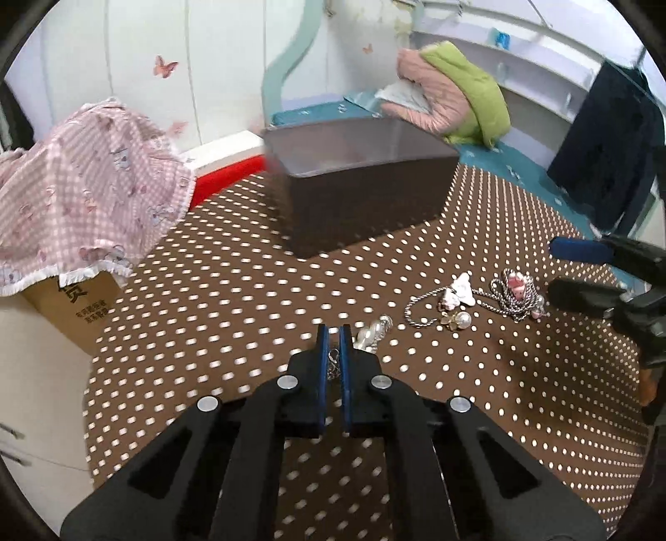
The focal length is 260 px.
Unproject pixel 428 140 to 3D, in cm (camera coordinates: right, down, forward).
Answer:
(8.8, -11.8, 20.4)

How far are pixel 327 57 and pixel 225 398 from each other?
1.670 meters

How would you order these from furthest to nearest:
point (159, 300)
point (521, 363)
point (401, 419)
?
point (159, 300) → point (521, 363) → point (401, 419)

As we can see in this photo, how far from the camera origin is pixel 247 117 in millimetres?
1174

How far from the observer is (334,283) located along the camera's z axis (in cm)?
17.4

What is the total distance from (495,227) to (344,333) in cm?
20.6

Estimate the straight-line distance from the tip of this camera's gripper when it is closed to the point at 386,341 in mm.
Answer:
37

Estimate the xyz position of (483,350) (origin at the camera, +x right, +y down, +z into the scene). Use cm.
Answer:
(9.8, 5.4, 14.1)

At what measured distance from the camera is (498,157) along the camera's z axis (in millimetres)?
1056

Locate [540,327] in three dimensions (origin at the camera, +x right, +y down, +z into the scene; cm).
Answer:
(16.3, 4.7, 14.8)

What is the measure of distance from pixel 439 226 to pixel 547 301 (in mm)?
124

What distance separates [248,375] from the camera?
13.0 centimetres

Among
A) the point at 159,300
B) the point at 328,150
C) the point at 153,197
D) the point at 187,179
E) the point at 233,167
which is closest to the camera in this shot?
the point at 159,300

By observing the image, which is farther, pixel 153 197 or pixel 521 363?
pixel 153 197

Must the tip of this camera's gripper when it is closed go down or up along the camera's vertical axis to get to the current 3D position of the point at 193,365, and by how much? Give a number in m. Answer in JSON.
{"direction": "down", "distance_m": 0.024}

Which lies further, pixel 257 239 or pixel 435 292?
pixel 257 239

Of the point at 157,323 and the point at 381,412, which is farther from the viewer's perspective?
the point at 157,323

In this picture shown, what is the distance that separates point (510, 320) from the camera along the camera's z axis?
0.154 metres

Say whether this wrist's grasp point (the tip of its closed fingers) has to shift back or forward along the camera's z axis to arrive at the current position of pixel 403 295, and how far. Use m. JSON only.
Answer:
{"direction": "forward", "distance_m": 0.038}

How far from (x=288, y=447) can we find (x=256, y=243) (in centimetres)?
14.8

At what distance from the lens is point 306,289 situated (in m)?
0.170

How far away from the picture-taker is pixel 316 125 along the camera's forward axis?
202 mm

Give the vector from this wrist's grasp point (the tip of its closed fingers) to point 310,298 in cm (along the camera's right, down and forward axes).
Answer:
(-1.5, -1.5, 3.6)

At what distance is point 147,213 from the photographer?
30.39 inches

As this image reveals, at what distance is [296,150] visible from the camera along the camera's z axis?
0.212 m

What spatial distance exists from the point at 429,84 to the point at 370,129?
117.0cm

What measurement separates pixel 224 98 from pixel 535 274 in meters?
1.429
